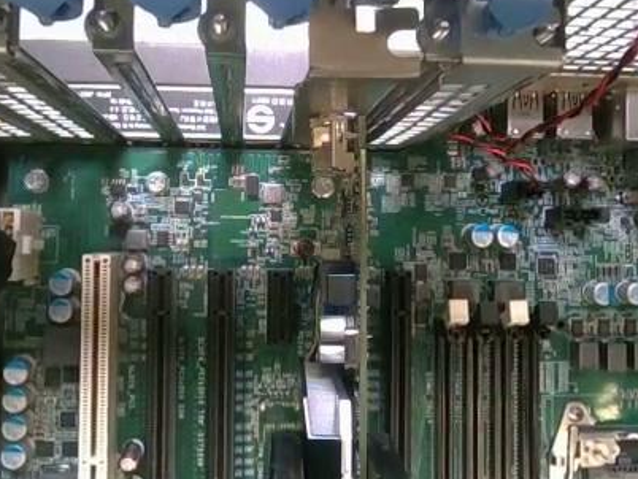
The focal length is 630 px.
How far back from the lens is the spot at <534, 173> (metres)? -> I'd estimate 0.23 m.
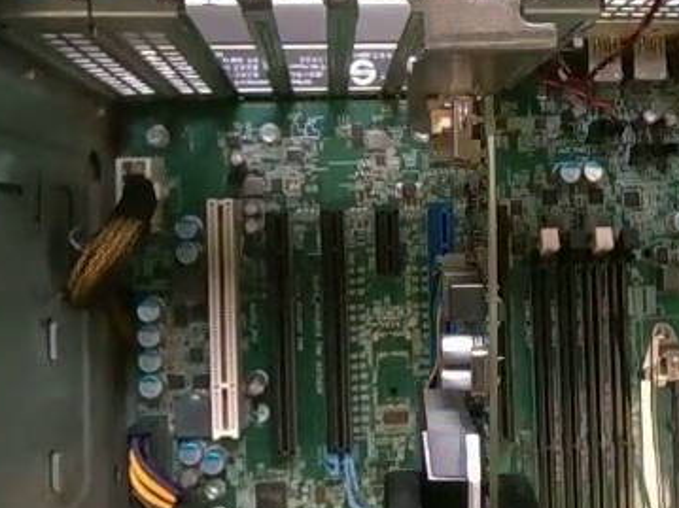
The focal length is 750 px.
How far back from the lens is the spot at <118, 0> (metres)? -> I'd estimate 0.17 m.
